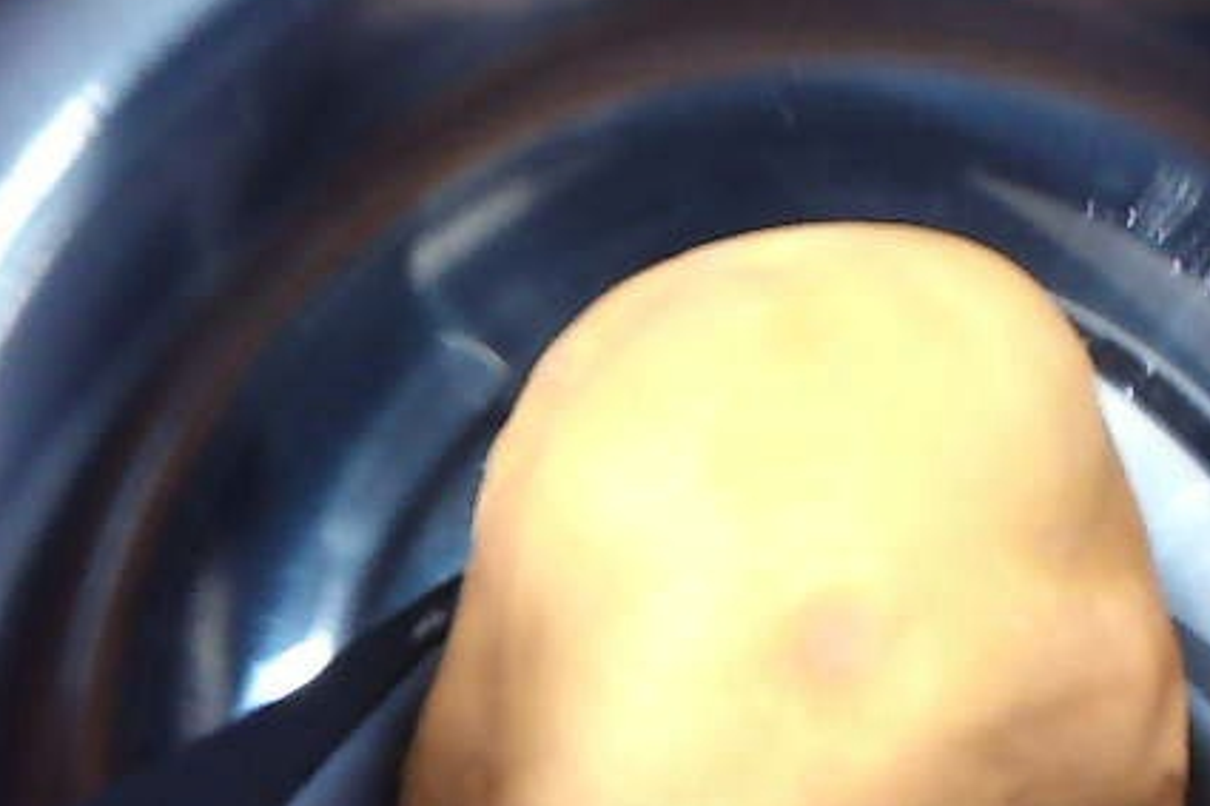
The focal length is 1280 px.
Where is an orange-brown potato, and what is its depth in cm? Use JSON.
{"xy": [812, 650], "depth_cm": 7.7}
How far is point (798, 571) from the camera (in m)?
0.08
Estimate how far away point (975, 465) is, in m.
0.09
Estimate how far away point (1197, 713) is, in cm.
10.3
